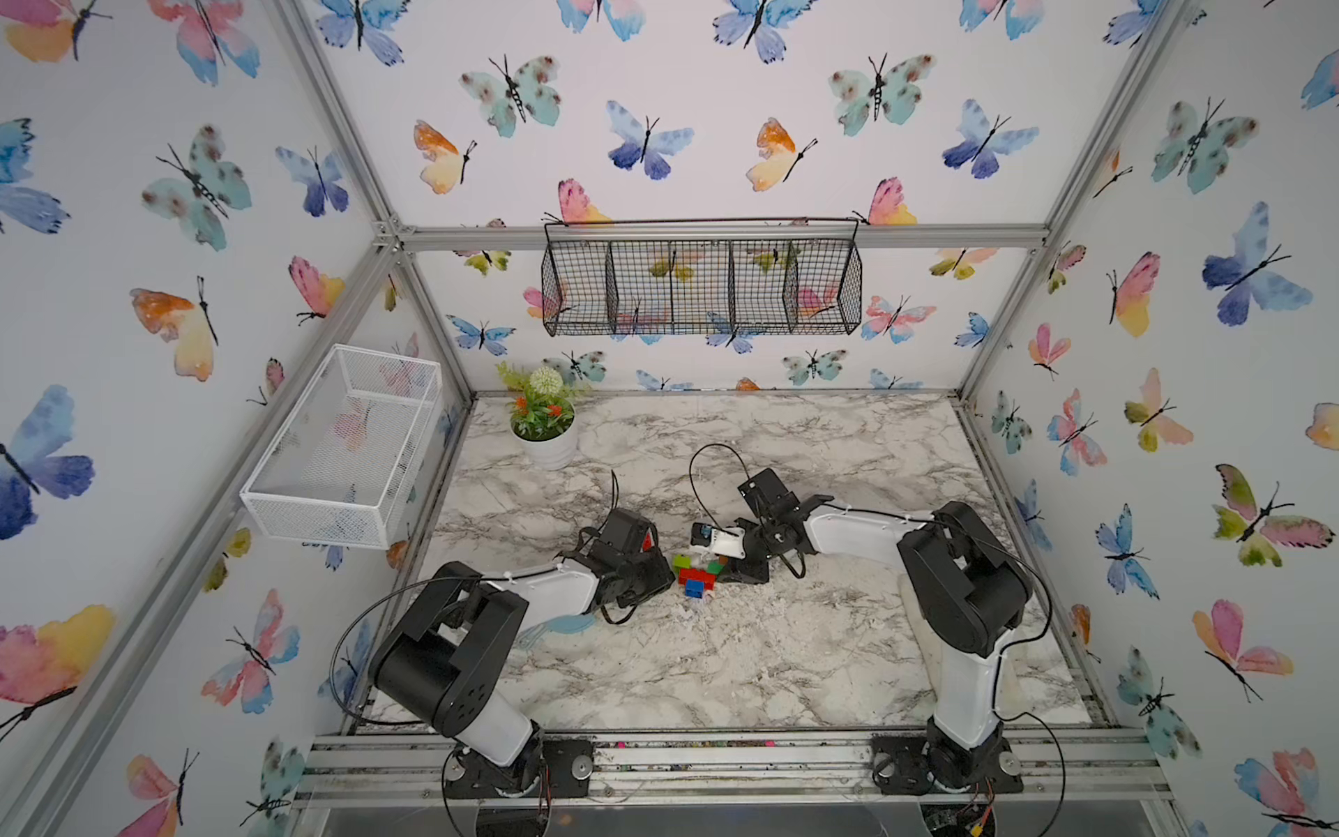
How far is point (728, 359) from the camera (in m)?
1.21
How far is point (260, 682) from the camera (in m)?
0.69
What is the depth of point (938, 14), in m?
0.73
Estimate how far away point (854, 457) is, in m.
1.12
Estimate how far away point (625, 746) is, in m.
0.78
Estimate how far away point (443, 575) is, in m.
0.49
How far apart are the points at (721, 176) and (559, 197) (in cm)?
28.5
